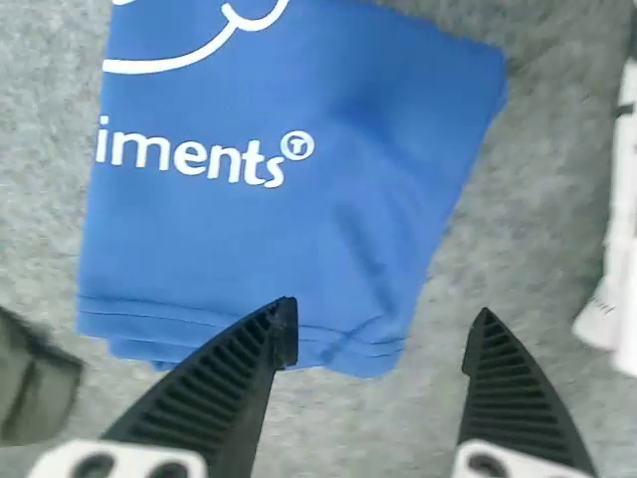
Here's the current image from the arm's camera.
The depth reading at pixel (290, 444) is 26.0 centimetres.
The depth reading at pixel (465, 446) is 7.6 centimetres.
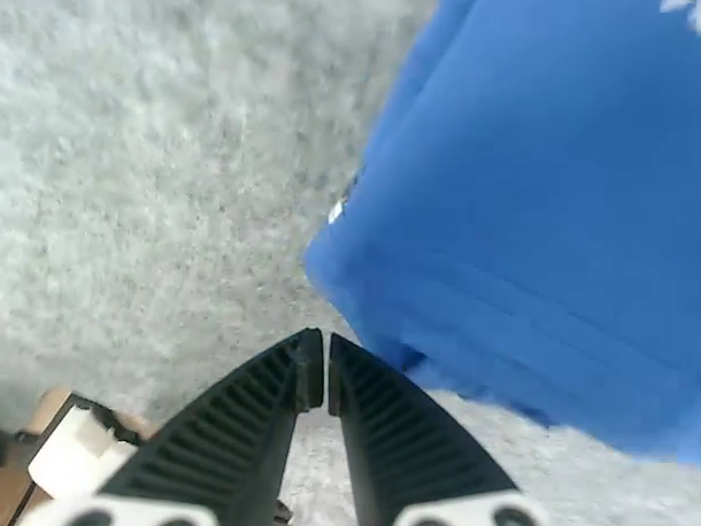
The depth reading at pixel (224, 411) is 10.1 centimetres.
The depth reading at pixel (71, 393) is 24.7 centimetres.
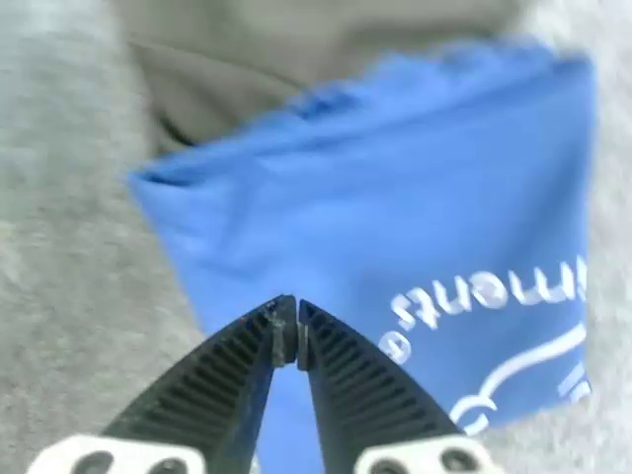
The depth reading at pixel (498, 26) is 15.7 centimetres.
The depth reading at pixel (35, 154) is 16.9 centimetres.
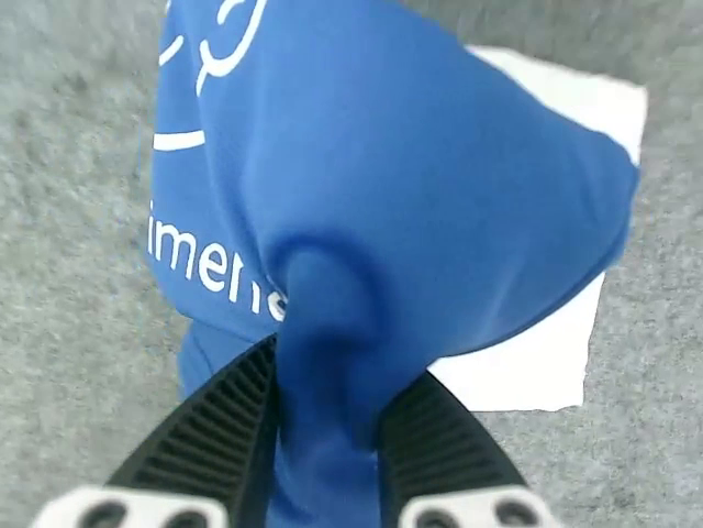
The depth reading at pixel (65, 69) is 21.3 centimetres.
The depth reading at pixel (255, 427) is 9.6 centimetres.
